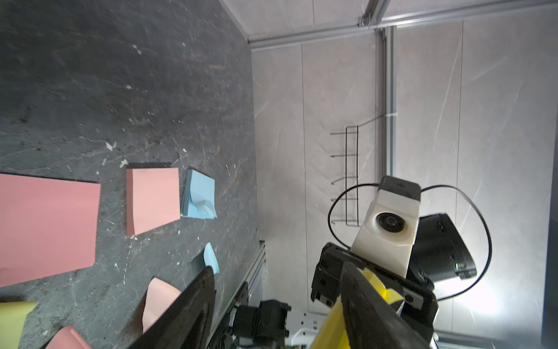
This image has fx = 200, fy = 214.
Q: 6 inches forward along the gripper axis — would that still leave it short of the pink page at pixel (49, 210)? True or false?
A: False
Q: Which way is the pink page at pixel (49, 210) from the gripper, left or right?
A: Left
